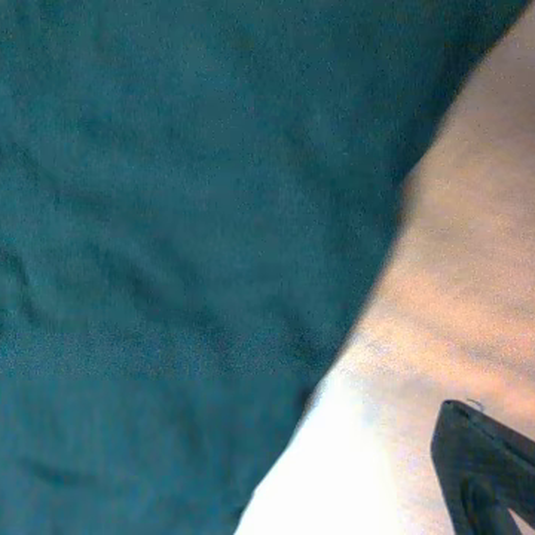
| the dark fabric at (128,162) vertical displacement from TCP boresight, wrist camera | 1 centimetre up |
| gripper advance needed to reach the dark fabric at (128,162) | 20 centimetres |
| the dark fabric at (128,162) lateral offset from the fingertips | 4 centimetres left |
